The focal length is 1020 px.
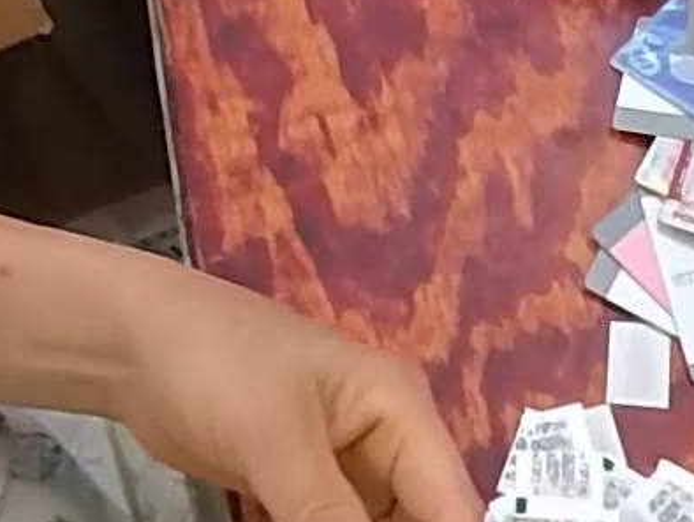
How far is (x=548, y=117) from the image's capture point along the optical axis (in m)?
0.44

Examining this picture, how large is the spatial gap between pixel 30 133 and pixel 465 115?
30.8 centimetres

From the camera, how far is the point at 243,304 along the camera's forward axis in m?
0.33

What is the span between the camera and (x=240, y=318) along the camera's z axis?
319 millimetres

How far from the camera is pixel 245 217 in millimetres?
439

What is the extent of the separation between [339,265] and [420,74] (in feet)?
0.30

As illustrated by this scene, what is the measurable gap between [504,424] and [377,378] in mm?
103

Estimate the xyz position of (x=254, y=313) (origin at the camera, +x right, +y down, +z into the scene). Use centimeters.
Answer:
(-2.6, 1.5, 32.2)

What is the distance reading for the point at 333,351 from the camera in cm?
31.3

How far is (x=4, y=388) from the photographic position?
1.188ft

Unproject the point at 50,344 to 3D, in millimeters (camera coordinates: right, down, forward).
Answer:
(-91, 24, 348)

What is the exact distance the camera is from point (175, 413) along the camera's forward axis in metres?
0.32

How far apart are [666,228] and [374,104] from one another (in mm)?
138

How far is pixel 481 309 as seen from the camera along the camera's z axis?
41.0 cm

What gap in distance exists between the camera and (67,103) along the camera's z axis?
64.4cm

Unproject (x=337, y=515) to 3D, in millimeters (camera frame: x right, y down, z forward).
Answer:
(-1, 68, 292)
